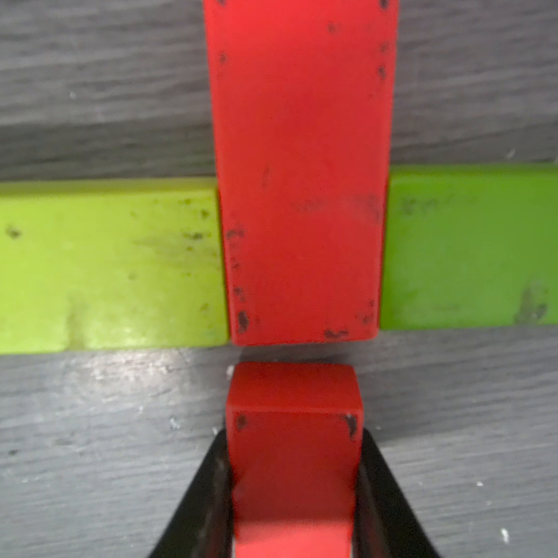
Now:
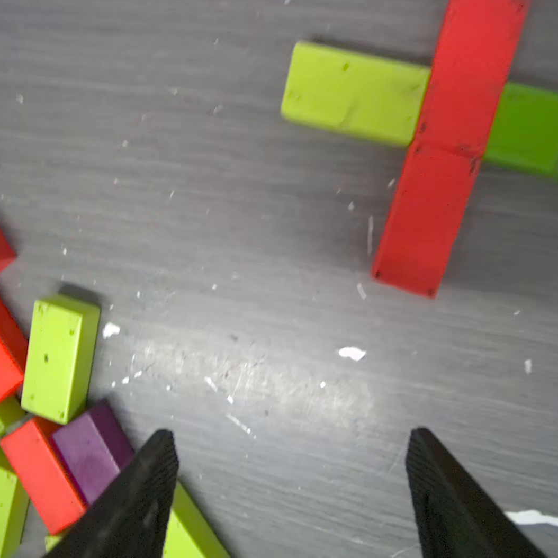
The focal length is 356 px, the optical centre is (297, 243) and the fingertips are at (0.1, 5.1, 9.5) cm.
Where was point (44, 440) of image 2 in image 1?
out of view
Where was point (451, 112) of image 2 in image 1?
[291, 281]
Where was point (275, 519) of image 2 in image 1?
out of view
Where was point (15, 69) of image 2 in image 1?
out of view
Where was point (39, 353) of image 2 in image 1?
out of view
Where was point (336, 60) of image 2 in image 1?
out of view
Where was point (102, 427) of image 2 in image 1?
out of view
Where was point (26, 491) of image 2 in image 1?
out of view
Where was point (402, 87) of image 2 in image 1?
[166, 243]
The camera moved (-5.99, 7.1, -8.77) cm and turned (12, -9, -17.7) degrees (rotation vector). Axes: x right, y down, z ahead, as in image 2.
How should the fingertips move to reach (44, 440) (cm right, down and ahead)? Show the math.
Match in image 1: out of view, so can't triangulate
Depth ≈ 20.1 cm
Right of the camera ≈ -14.3 cm
Down from the camera ≈ 10.4 cm
Offset = (right, down, depth) - fingertips = (-14.3, 10.4, 20.1) - (0.1, 5.1, 9.5) = (-14.4, 5.3, 10.6) cm
Is that point where the fingertips would close? no
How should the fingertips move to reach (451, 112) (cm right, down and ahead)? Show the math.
Match in image 1: (291, 281)
Lens distortion: small
Without the rotation = (291, 281) rotated by (-12, 9, 17.7) degrees = (324, 364)
Shift in y = 364 - 112 = 252 px
Pixels from centre = 364 - 243 = 121 px
Depth = (focal length × move down - pixels from centre × move ahead) / shift = (356 × 7.1 - 121 × (-8.77)) / 252 = (2527.6 - (-1061.17)) / 252 = 3588.77 / 252 = 14.2 cm
Right of the camera ≈ 6.2 cm
Down from the camera ≈ -4.9 cm
Offset = (right, down, depth) - fingertips = (6.2, -4.9, 14.2) - (0.1, 5.1, 9.5) = (6.1, -10.0, 4.7) cm
Is that point where the fingertips would close? no
